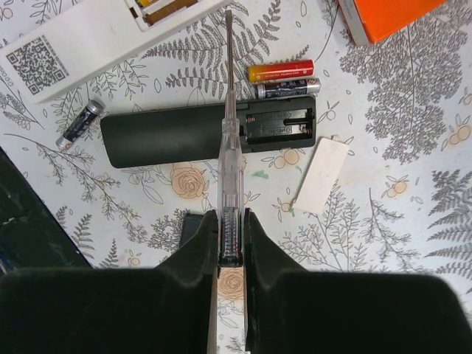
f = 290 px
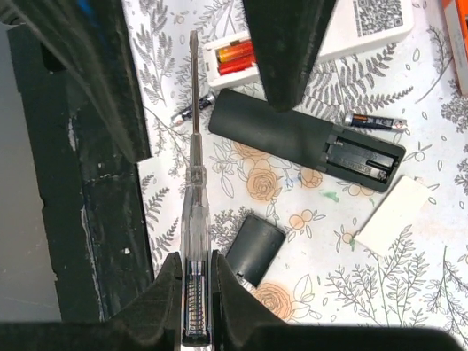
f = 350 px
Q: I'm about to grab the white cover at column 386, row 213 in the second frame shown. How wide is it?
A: Measured across, the white cover at column 386, row 213 in the second frame shown comes to 2.5 centimeters.
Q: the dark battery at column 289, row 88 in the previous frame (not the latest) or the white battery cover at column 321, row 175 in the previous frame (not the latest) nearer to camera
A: Depth-wise, of the dark battery at column 289, row 88 in the previous frame (not the latest) and the white battery cover at column 321, row 175 in the previous frame (not the latest), the nearer is the dark battery.
